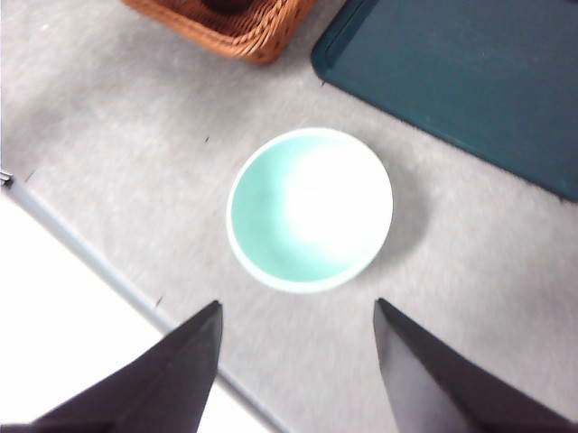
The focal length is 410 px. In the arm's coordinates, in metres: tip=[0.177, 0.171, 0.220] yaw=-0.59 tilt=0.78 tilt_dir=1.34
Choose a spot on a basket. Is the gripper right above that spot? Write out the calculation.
Basket: pixel (256, 35)
Going straight down, the gripper lands at: (382, 345)
Offset right in the image ≈ -0.078 m
Offset up in the image ≈ 0.238 m
Image right, in the arm's axes = (cos(yaw), sin(yaw)) = (cos(-0.59), sin(-0.59)) = (0.831, -0.556)
Image up, in the arm's axes = (-sin(yaw), cos(yaw)) = (0.556, 0.831)
Move = offset right × image right + offset up × image up = -0.078 × (0.831, -0.556) + 0.238 × (0.556, 0.831) = (0.068, 0.241) m
Target = tip + move = (0.177, 0.171) + (0.068, 0.241) = (0.245, 0.412) m
Length of the move = √(0.068² + 0.241²) = 0.250 m
Lined up (within 0.02 m)? 0.250 ≥ 0.02, so no
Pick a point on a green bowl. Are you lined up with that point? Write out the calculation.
Green bowl: pixel (310, 207)
Going straight down, the gripper lands at: (382, 345)
Offset right in the image ≈ -0.053 m
Offset up in the image ≈ 0.111 m
Image right, in the arm's axes = (cos(yaw), sin(yaw)) = (cos(-0.59), sin(-0.59)) = (0.831, -0.556)
Image up, in the arm's axes = (-sin(yaw), cos(yaw)) = (0.556, 0.831)
Move = offset right × image right + offset up × image up = -0.053 × (0.831, -0.556) + 0.111 × (0.556, 0.831) = (0.018, 0.122) m
Target = tip + move = (0.177, 0.171) + (0.018, 0.122) = (0.195, 0.293) m
Length of the move = √(0.018² + 0.122²) = 0.123 m
Lined up (within 0.02 m)? 0.123 ≥ 0.02, so no
